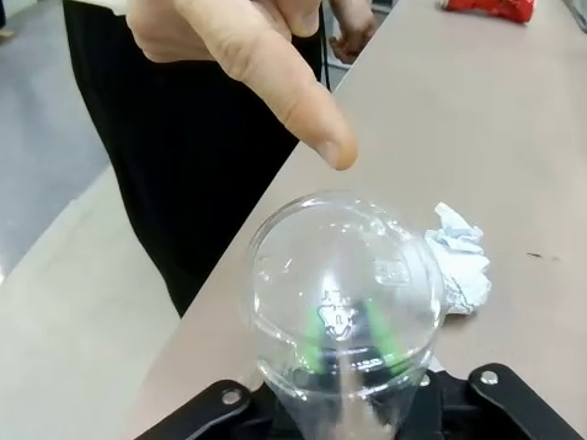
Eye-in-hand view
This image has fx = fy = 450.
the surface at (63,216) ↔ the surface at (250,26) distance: 155.7 cm.
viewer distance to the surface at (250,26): 14.3 cm.
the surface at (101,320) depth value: 117.0 cm.
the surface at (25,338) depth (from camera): 111.8 cm.
